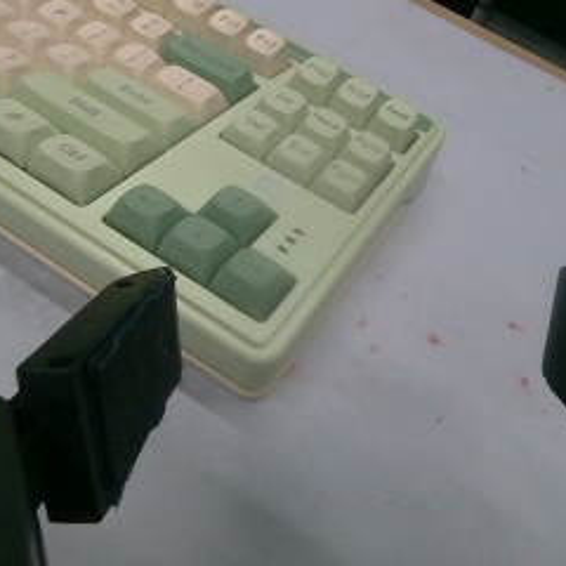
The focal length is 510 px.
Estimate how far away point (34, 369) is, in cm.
6.2
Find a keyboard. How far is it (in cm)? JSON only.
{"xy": [152, 137], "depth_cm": 17.1}
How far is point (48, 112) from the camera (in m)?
0.17
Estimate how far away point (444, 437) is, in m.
0.16
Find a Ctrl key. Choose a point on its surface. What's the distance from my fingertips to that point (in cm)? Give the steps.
Where the fingertips would meet: at (362, 312), depth ≈ 11.2 cm
Ctrl key: at (67, 163), depth ≈ 15.2 cm
Forward = object depth - fingertip depth = 15.2 - 11.2 = 4.0 cm
Right of the fingertips ≈ -8.5 cm
Down from the fingertips ≈ -4.2 cm
Total distance = sqrt(forward^2 + right^2 + down^2) = sqrt(4.0^2 + (-8.5)^2 + (-4.2)^2) = 10.3 cm
